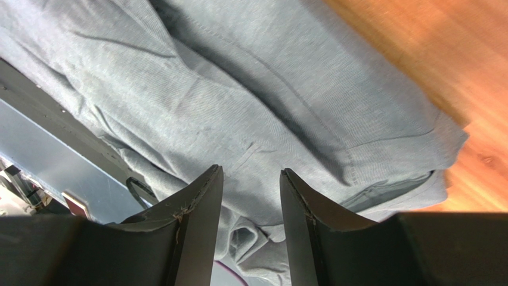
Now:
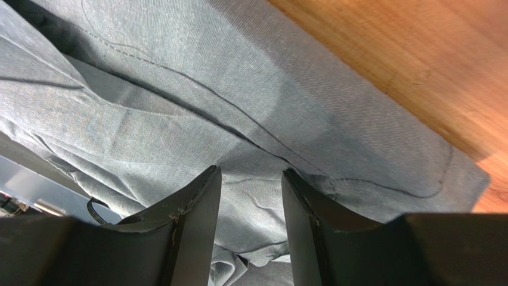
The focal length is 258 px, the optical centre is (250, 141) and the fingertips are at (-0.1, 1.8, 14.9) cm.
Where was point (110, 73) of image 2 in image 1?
[192, 49]
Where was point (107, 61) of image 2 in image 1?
[195, 38]
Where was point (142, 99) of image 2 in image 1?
[211, 72]
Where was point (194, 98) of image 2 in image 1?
[253, 71]
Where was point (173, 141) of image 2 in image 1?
[225, 110]
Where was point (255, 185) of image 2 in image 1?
[284, 155]
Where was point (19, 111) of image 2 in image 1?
[117, 69]
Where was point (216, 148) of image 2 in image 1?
[256, 121]
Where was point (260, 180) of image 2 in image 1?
[289, 150]
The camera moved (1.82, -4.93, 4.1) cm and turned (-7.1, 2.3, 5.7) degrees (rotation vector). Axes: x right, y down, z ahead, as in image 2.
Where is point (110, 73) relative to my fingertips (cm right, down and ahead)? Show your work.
Match in image 1: (192, 49)
Lens distortion: small
With the camera's turn undone = (192, 49) rotated by (7.1, -2.3, -5.7) degrees = (166, 17)
Disparity in x = 166 - 110 = 56 px
Pixels from centre = 166 - 250 = -84 px
Depth = (focal length * move right - pixels from centre * move ahead) / disparity = (258 * 1.82 - (-84) * 4.1) / 56 = (469.56 - (-344.4)) / 56 = 813.96 / 56 = 14.5 cm
Right of the camera = (x - centre x) * depth / focal length = (110 - 250) * 14.5 / 258 = -7.9 cm
Down from the camera = (y - centre y) * depth / focal length = (73 - 141) * 14.5 / 258 = -3.8 cm
From the fingertips = (right, down, depth) - fingertips = (-7.9, -3.8, 14.5) - (-0.1, 1.8, 14.9) = (-7.8, -5.6, -0.4) cm
Between the fingers? no
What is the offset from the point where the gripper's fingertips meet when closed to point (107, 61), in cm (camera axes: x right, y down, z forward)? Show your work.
Match in image 1: (195, 38)
Lens distortion: small
With the camera's turn undone = (195, 38) rotated by (7.1, -2.3, -5.7) degrees = (168, 5)
Disparity in x = 168 - 107 = 61 px
Pixels from centre = 168 - 250 = -82 px
Depth = (focal length * move right - pixels from centre * move ahead) / disparity = (258 * 1.82 - (-82) * 4.1) / 61 = (469.56 - (-336.2)) / 61 = 805.76 / 61 = 13.2 cm
Right of the camera ~ -7.5 cm
Down from the camera ~ -4.1 cm
From the fingertips = (right, down, depth) - fingertips = (-7.5, -4.1, 13.2) - (-0.1, 1.8, 14.9) = (-7.4, -5.9, -1.7) cm
Between the fingers? no
